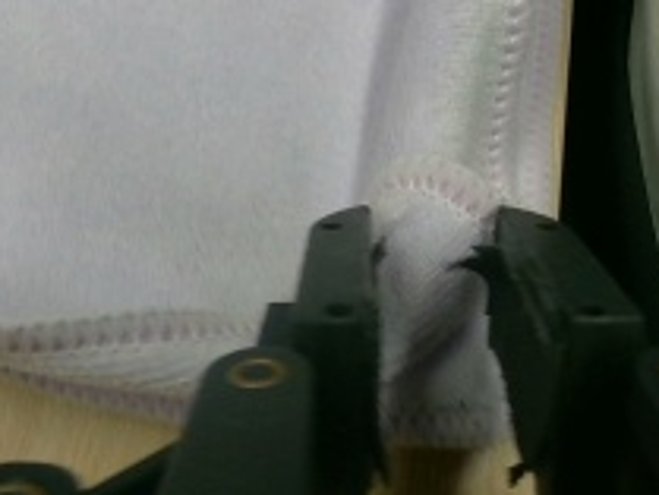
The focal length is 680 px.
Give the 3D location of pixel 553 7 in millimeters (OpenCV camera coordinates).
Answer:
(49, -53, 148)

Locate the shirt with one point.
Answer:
(64,102)

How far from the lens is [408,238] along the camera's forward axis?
11.2 cm

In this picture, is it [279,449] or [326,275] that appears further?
[326,275]

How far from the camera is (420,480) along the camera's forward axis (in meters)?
0.114

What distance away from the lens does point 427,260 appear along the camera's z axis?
0.110 m

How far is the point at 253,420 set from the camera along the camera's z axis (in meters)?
0.068

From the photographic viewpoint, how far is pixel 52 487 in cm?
6.4

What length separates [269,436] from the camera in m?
0.066

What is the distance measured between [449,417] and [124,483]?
6.0cm

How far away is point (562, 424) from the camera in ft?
0.258

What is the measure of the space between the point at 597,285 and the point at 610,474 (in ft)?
0.077

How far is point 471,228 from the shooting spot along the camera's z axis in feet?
0.372

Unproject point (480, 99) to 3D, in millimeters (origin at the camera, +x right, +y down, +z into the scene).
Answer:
(29, -28, 130)

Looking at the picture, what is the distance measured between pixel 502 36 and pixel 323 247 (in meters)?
0.067
